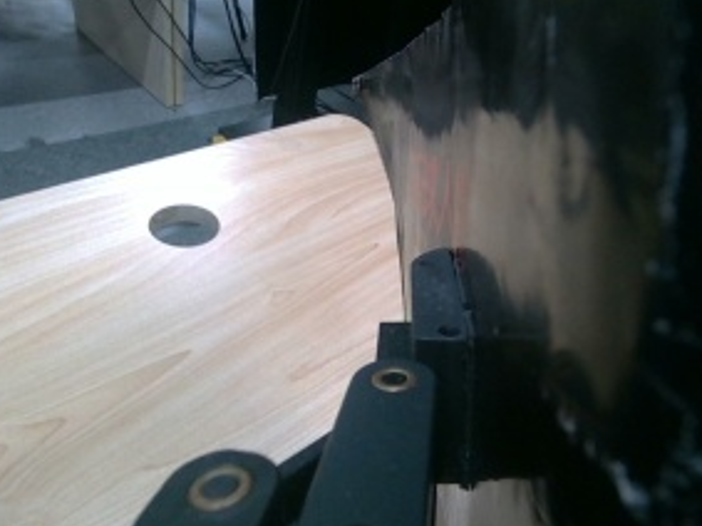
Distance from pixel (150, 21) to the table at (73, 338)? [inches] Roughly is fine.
approx 60 inches
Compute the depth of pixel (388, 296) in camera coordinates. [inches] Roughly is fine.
Estimated at 16 inches.
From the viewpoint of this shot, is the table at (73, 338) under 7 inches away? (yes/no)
no
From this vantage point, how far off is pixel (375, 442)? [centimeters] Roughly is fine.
Maybe 6 centimeters.
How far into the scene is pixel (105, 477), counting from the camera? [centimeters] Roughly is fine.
28 centimeters from the camera.
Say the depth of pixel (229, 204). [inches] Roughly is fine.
It's 18 inches away.
